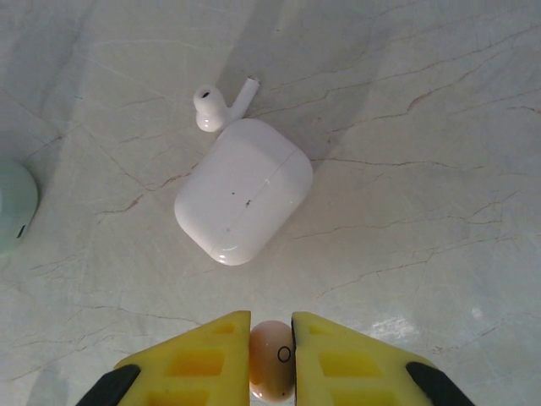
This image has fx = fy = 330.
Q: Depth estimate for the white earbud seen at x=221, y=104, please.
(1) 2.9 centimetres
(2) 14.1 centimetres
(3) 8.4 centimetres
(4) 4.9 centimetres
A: 2
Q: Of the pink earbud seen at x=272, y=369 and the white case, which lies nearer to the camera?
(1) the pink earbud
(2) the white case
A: 1
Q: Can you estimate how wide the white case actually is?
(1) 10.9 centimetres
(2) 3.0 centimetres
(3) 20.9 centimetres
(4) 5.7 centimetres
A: 4
